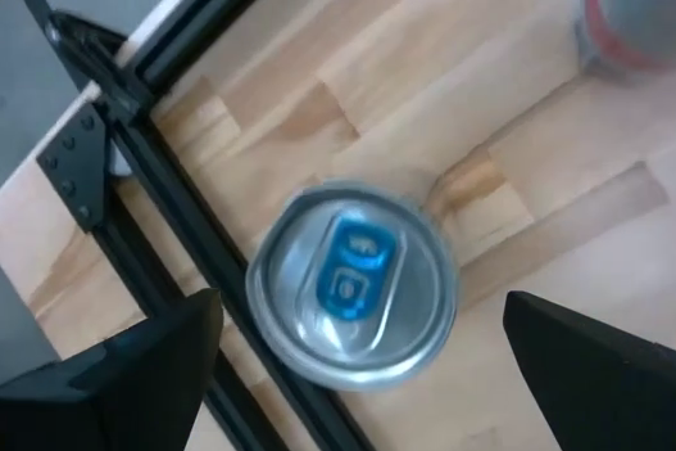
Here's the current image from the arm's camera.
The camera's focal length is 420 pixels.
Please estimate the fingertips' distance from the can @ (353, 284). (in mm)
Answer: It's 13 mm.
